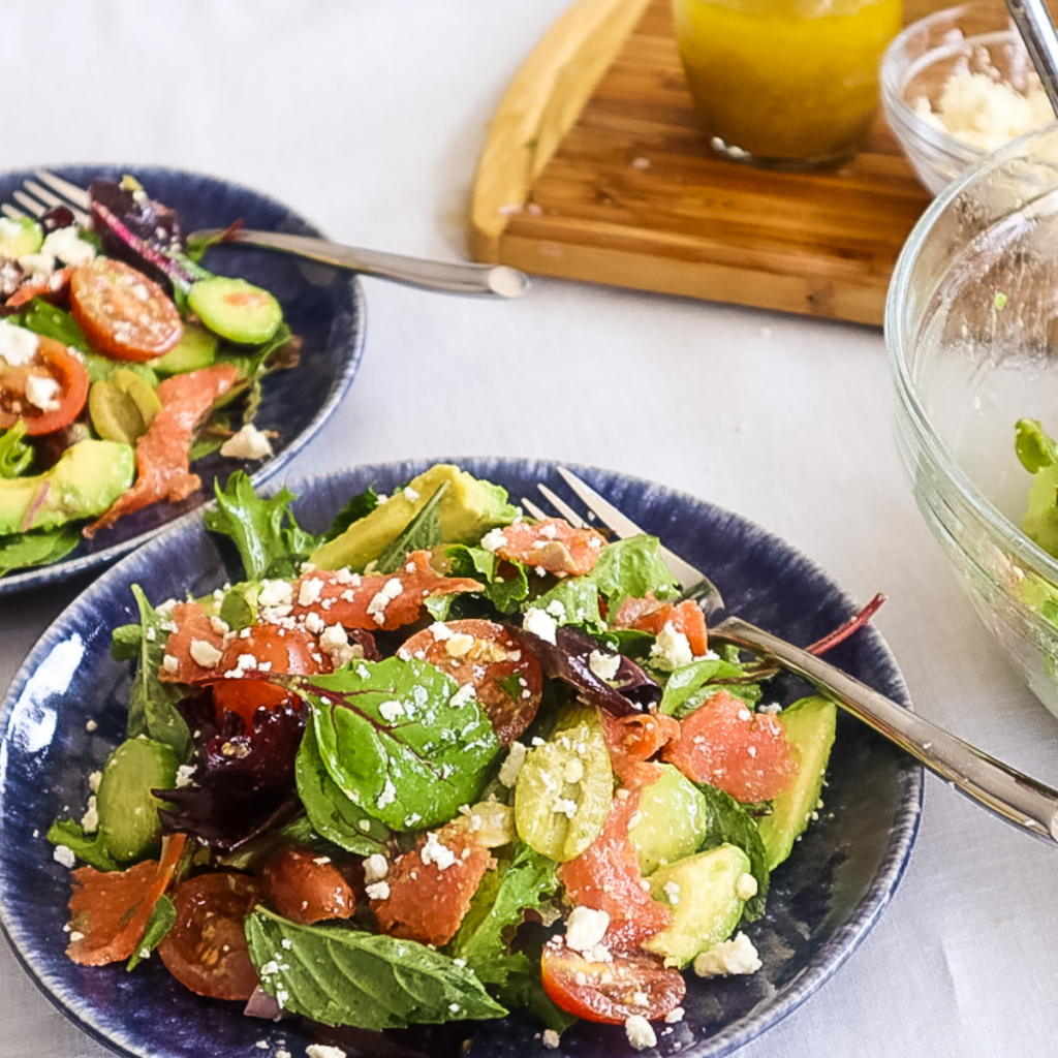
**If I'm looking through this camera, how far away is the crumbled feta cheese at (728, 958)? In millimeters, please.**
442 millimetres

**Which is closer to the camera if you compare the avocado chunk at (403, 505) and the red cherry tomato at (611, 985)?**
The red cherry tomato

**Distance of the spot at pixel (63, 749) from the lens? In millimeters, please.**
505 millimetres

**I want to know how far the silver fork at (301, 247) is from the camera. In millimeters, please.**
696 millimetres

**what is distance of the spot at pixel (52, 329) to the camera
In millimeters, please.**
652 millimetres

**I want to know how far the spot at pixel (252, 694) is from the camera. In millimeters, please.**
464 millimetres

